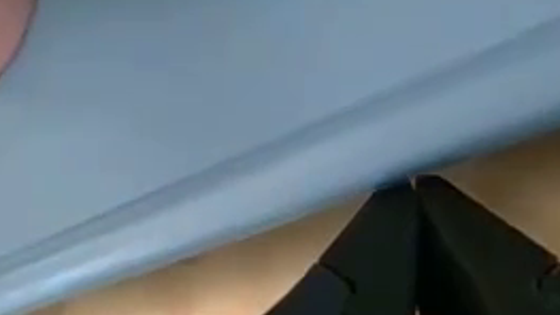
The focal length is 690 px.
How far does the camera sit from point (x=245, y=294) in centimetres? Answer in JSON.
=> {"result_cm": 14.4}
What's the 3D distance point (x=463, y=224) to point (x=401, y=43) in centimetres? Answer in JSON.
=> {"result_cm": 5.2}
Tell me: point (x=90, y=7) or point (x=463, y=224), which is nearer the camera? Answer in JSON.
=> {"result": "point (x=463, y=224)"}
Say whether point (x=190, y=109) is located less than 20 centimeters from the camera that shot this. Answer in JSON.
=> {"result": true}
